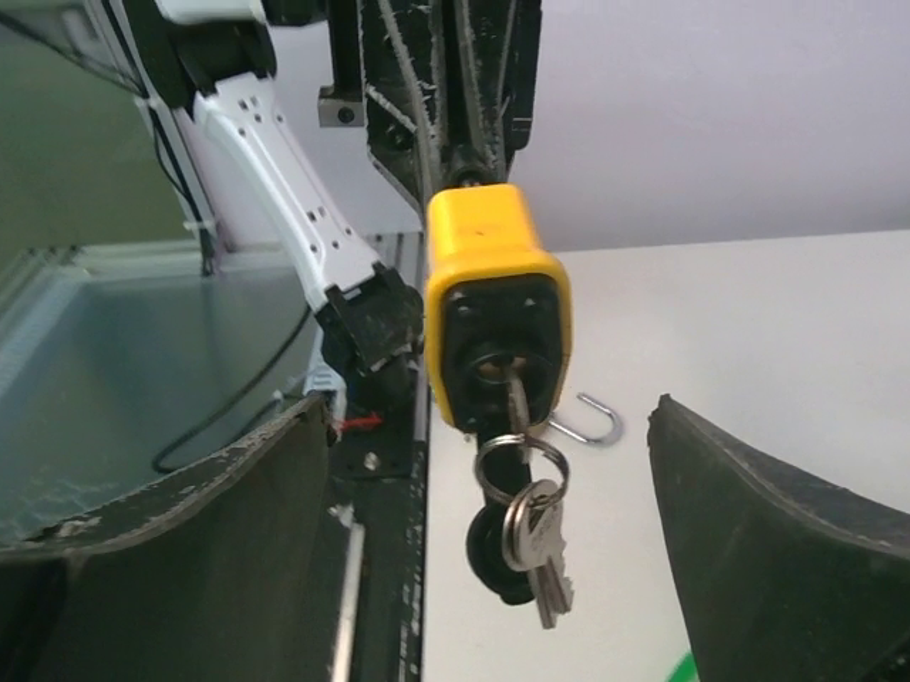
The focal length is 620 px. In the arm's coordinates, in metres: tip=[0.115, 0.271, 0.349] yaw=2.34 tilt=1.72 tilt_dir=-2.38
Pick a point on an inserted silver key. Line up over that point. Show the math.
Inserted silver key: pixel (515, 388)
Spot straight below the gripper: below the image
Offset right in the image ≈ 0.007 m
Offset up in the image ≈ -0.018 m (measured in the arm's xy plane; from this camera angle, the point appears above the landing spot)
Image right, in the arm's axes = (cos(yaw), sin(yaw)) = (cos(2.34), sin(2.34)) = (-0.696, 0.718)
Image up, in the arm's axes = (-sin(yaw), cos(yaw)) = (-0.718, -0.696)
Move = offset right * image right + offset up * image up = 0.007 * (-0.696, 0.718) + (-0.018) * (-0.718, -0.696) = (0.008, 0.018) m
New position = tip + move = (0.115, 0.271) + (0.008, 0.018) = (0.123, 0.289) m
Distance to move = sqrt(0.008^2 + 0.018^2) = 0.01970 m
Lined up to begin with (within 0.02 m)? 0.01970 < 0.02, so yes
